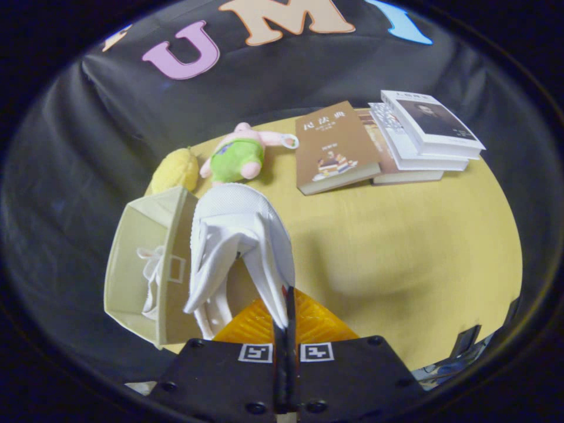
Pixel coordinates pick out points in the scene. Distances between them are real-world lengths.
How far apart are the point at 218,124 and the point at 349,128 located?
23.23 inches

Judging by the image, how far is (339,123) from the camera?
0.383 meters

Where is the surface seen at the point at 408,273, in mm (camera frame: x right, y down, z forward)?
(208, 115, 252)

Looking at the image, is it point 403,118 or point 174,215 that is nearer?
point 174,215

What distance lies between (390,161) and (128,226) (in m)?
0.555

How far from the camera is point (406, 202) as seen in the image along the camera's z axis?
313 millimetres

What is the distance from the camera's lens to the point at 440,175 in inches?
11.34

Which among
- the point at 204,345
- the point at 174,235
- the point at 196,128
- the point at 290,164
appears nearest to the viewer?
the point at 204,345

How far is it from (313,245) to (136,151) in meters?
0.975

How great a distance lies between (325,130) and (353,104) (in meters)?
0.334

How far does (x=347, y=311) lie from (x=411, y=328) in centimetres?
12.3

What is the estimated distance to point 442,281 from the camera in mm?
220

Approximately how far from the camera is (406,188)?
0.327m

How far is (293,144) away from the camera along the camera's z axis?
1.386 feet

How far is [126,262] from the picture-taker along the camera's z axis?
29.0 centimetres

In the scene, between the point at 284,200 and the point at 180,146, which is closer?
the point at 284,200

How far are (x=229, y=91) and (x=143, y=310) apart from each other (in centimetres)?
81.8

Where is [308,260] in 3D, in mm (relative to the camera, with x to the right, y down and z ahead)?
(45, 97, 320)

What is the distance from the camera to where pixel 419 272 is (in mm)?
245

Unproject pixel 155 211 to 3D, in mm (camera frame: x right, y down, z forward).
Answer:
(-254, -3, 329)

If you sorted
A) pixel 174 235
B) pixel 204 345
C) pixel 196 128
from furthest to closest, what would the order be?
1. pixel 196 128
2. pixel 174 235
3. pixel 204 345

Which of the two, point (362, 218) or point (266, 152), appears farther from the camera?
point (266, 152)

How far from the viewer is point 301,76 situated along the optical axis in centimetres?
49.6
